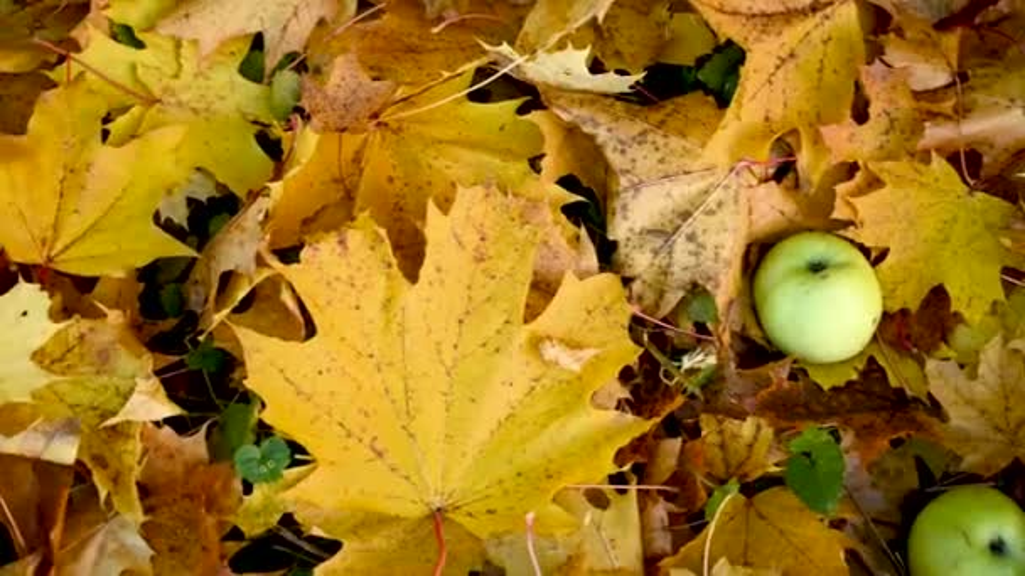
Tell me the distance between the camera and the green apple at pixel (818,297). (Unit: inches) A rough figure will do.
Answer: 37 inches.
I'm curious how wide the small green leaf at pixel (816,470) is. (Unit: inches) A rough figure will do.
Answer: 1 inch.
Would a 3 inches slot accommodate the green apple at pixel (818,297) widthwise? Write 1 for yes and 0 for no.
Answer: 1
